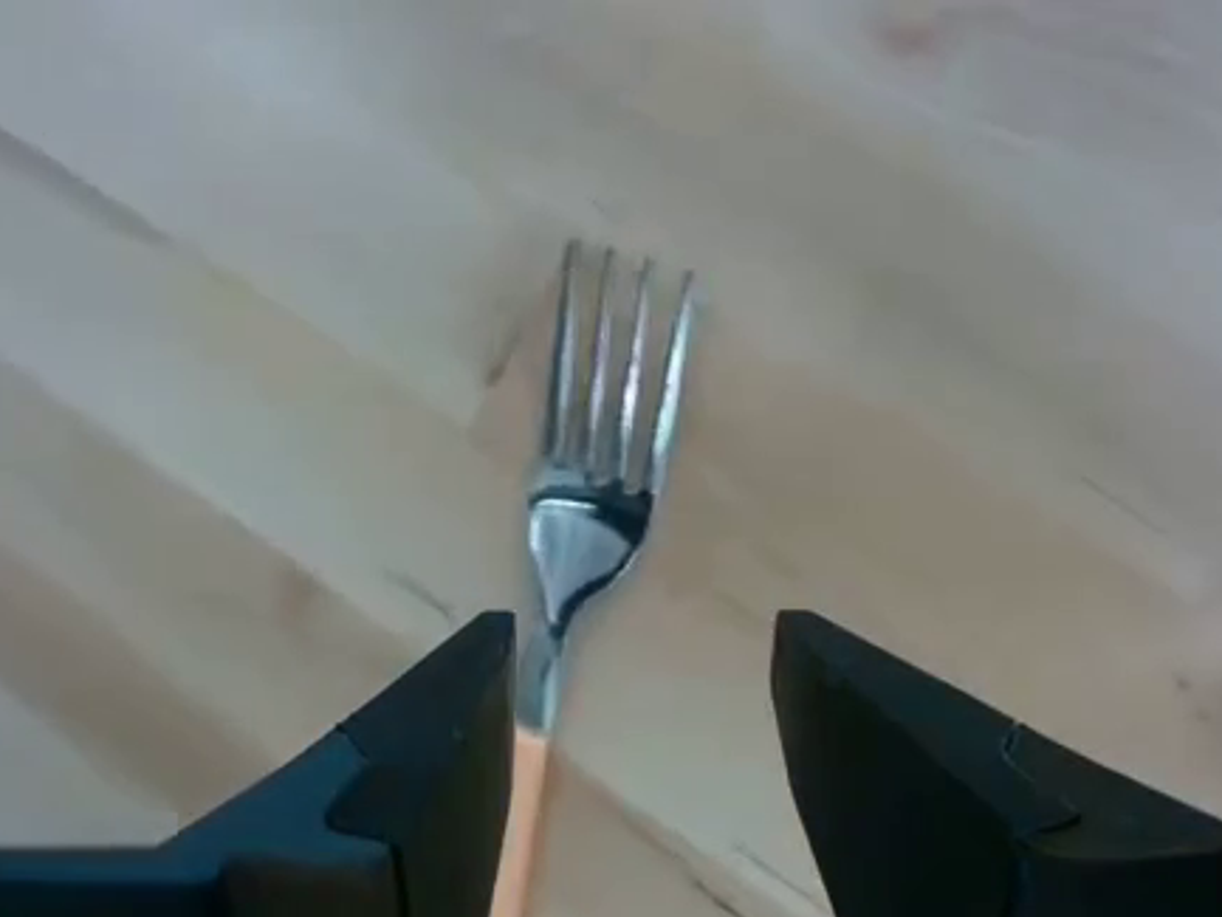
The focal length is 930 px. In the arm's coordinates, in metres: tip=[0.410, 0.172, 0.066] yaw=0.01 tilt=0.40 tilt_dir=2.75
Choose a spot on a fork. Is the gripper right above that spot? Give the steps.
Fork: pixel (605, 455)
Where the gripper would land: (768, 542)
Offset right in the picture ≈ -0.031 m
Offset up in the picture ≈ 0.014 m
Picture right, in the arm's axes = (cos(yaw), sin(yaw)) = (cos(0.01), sin(0.01)) = (1.000, 0.010)
Picture up, in the arm's axes = (-sin(yaw), cos(yaw)) = (-0.010, 1.000)
Move = offset right × picture right + offset up × picture up = -0.031 × (1.000, 0.010) + 0.014 × (-0.010, 1.000) = (-0.031, 0.014) m
Target = tip + move = (0.410, 0.172) + (-0.031, 0.014) = (0.379, 0.186) m
Distance to move = √((-0.031)² + 0.014²) = 0.034 m
Lined up (within 0.02 m)? 0.034 ≥ 0.02, so no
